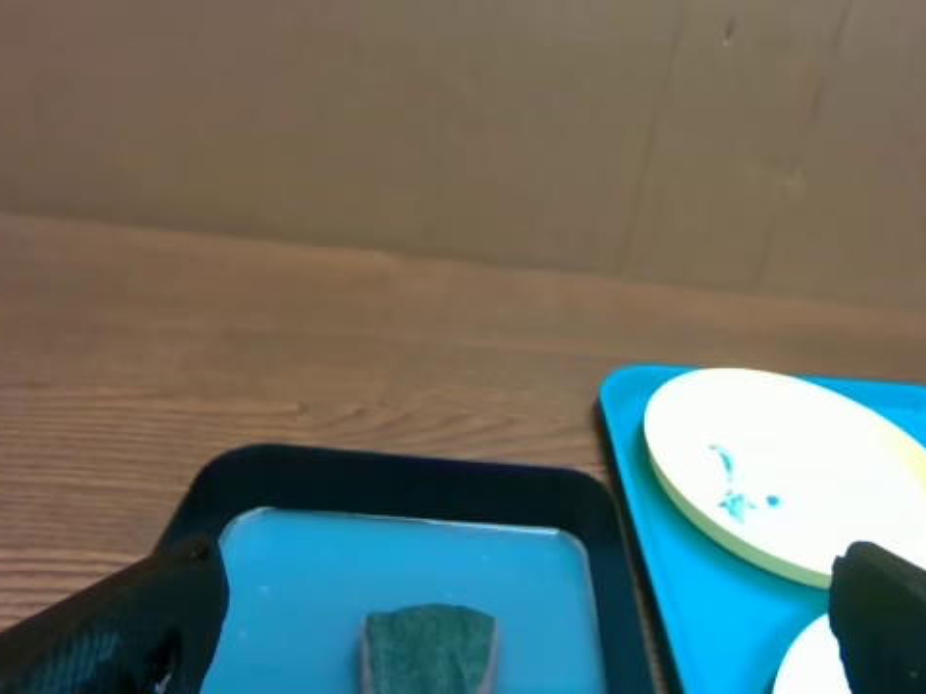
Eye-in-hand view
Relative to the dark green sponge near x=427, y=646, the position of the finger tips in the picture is higher.
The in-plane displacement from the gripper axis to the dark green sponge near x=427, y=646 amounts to 38 mm to the left and 128 mm down.
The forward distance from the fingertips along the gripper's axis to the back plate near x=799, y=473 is 242 mm.
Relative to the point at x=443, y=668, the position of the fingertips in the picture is higher.
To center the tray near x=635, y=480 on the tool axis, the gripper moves 61 mm to the right and 157 mm down.
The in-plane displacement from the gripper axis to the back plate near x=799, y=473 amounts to 166 mm to the right and 166 mm down.
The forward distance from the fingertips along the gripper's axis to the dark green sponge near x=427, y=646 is 88 mm.
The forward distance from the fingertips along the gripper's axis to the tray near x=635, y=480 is 223 mm.
